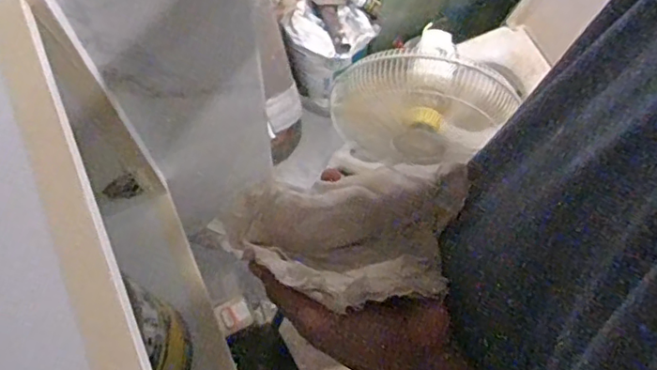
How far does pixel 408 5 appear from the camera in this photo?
186.6 centimetres

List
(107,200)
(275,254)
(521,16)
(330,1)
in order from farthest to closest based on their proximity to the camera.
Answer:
(330,1)
(521,16)
(107,200)
(275,254)

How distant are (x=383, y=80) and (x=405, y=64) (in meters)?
0.059

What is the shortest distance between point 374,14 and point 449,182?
5.130 ft

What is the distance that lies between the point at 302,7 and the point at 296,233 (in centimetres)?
158.1

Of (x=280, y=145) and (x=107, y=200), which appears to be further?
(x=280, y=145)

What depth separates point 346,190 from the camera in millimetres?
397

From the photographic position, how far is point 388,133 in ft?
4.245

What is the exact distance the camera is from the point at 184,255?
0.741 m

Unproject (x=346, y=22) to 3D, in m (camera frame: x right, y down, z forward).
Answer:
(0.062, -0.548, 1.897)

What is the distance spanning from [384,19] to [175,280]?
1381mm

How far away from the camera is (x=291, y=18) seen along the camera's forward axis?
6.078 ft

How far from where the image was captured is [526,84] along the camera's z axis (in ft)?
5.455

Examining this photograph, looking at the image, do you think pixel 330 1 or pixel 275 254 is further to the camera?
pixel 330 1

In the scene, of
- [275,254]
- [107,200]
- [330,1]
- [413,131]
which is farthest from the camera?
[330,1]

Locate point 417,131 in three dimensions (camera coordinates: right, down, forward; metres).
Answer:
(0.194, -0.116, 1.231)

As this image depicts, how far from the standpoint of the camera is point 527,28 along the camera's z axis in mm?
1694

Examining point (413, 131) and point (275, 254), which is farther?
point (413, 131)

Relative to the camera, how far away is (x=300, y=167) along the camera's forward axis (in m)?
1.941

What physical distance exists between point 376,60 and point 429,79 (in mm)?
113

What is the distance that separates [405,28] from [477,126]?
75.5cm

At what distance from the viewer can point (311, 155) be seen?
1969mm

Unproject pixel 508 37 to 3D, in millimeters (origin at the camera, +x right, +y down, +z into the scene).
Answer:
(543, -446, 1702)
